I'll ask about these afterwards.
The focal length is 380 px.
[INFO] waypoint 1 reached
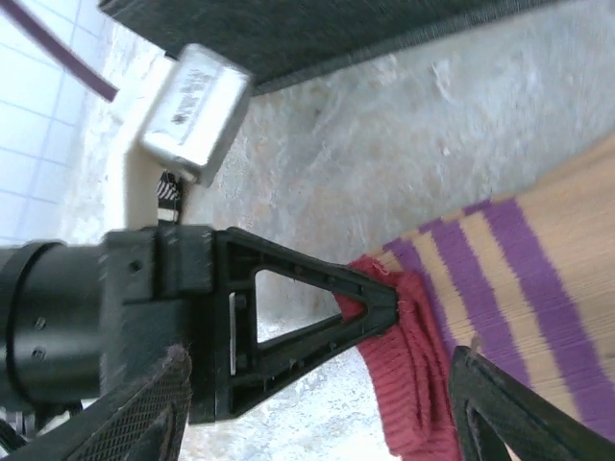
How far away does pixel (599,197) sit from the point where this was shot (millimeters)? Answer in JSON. {"answer_mm": 130}
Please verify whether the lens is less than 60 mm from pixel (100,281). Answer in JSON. {"answer": false}
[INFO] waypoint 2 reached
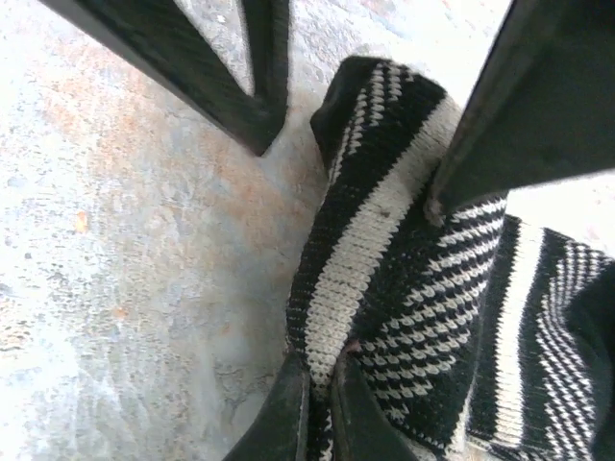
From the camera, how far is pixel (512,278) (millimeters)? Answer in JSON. {"answer_mm": 134}
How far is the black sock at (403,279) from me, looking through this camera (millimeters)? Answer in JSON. {"answer_mm": 85}
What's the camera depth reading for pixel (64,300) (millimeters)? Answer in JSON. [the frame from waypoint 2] {"answer_mm": 89}
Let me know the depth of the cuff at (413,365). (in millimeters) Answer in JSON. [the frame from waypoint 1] {"answer_mm": 153}
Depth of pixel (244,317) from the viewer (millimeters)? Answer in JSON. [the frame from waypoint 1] {"answer_mm": 134}
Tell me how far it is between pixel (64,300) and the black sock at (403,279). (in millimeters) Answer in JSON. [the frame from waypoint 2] {"answer_mm": 80}
